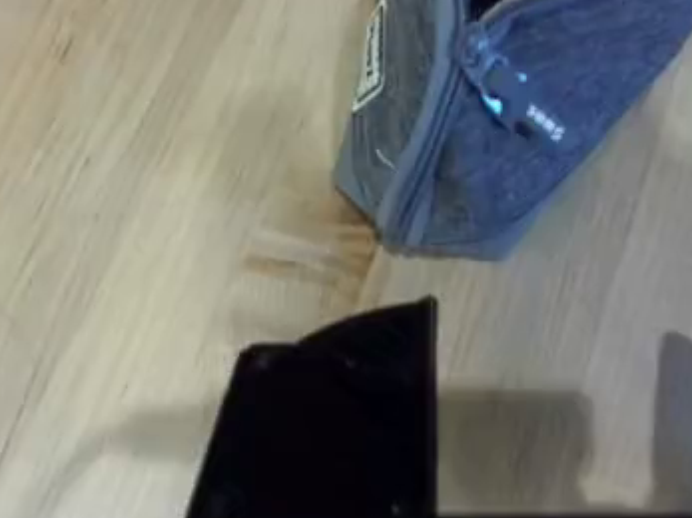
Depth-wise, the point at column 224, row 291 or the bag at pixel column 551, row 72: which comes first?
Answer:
That's the bag at pixel column 551, row 72.
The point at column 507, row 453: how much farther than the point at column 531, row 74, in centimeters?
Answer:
Around 3.7 centimeters deeper.
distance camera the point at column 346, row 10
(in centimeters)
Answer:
The point at column 346, row 10 sits about 30.9 centimeters away.
